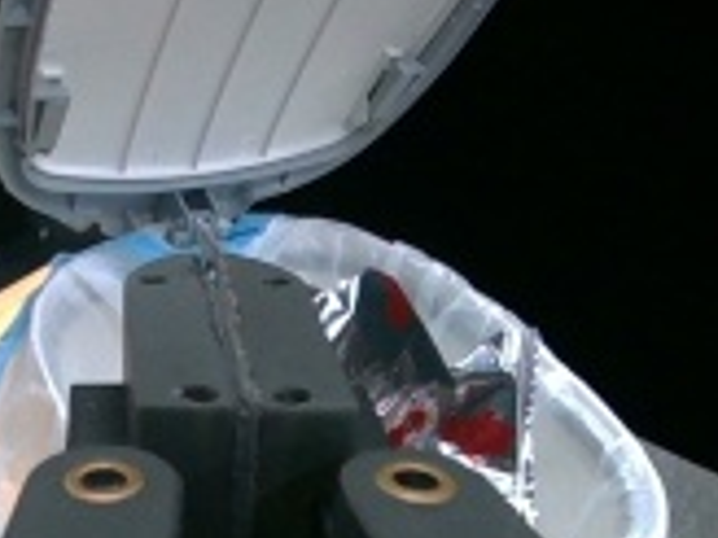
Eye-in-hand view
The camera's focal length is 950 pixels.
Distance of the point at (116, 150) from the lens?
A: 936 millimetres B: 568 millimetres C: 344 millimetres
C
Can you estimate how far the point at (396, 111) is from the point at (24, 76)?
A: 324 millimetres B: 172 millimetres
B
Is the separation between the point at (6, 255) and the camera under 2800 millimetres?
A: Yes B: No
A
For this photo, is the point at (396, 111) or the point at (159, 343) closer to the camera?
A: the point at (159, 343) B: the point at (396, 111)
A
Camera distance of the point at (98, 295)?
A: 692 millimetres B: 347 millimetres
B
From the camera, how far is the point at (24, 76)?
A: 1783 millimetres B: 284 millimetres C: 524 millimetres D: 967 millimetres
B
